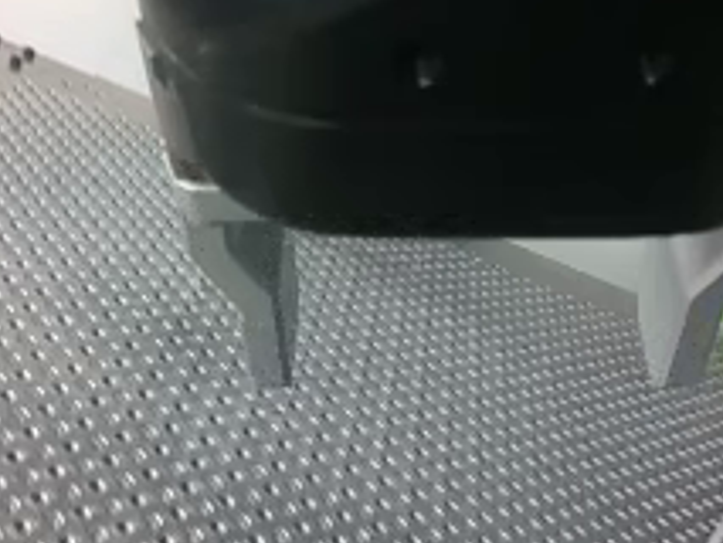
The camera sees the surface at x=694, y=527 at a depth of 646 mm.
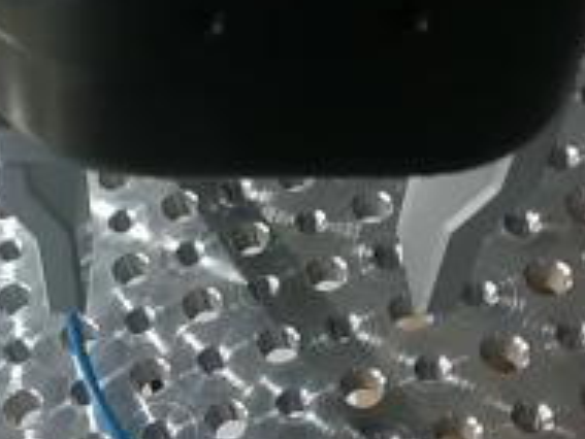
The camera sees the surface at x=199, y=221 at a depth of 218 mm.
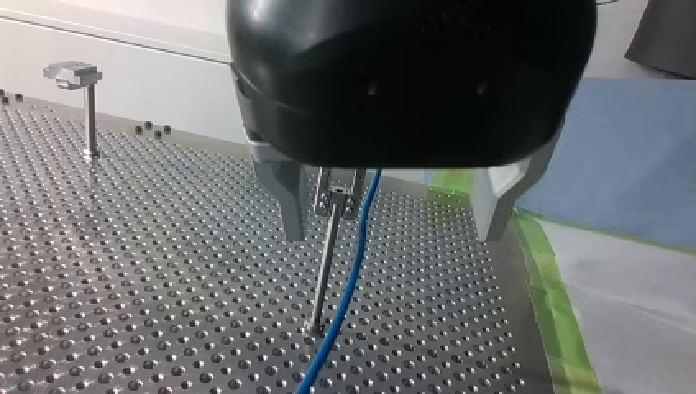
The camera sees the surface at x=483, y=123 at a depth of 89 mm.
